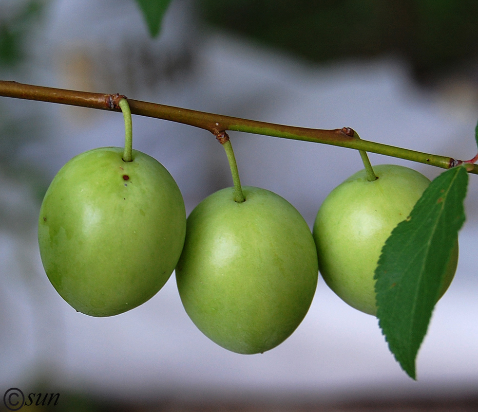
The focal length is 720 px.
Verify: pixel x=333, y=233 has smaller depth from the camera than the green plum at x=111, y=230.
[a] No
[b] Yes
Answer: [a]
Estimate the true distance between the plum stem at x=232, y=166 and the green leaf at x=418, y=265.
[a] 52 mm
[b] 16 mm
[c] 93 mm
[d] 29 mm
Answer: [a]
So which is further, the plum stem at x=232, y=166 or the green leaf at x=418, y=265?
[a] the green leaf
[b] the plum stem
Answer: [b]
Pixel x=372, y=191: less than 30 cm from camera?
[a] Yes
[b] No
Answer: [a]
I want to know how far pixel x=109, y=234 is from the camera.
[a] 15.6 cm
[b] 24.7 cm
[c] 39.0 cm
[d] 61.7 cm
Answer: [a]
